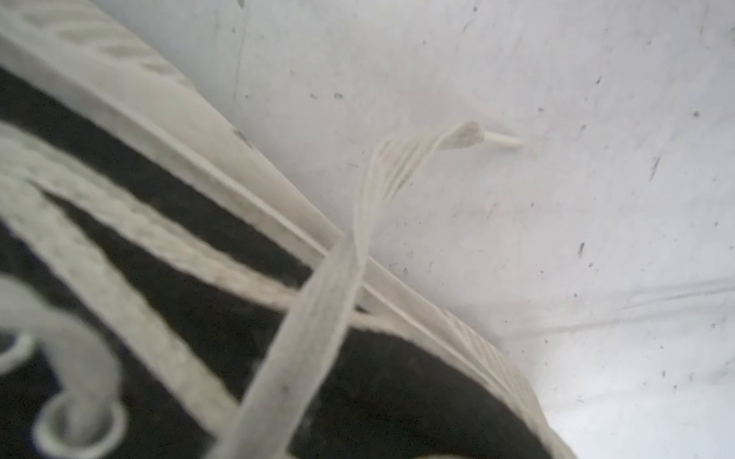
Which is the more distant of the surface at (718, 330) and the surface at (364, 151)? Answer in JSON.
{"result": "surface at (718, 330)"}

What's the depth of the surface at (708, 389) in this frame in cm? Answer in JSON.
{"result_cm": 13.7}

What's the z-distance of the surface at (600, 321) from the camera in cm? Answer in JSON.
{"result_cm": 12.7}

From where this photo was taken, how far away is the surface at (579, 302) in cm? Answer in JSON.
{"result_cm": 12.5}

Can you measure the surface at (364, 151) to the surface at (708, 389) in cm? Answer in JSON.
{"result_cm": 16.2}

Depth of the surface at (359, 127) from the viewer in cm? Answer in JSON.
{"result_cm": 10.6}

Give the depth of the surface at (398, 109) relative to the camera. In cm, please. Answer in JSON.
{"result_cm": 10.6}

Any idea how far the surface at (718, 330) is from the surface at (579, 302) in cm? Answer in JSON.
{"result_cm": 6.0}

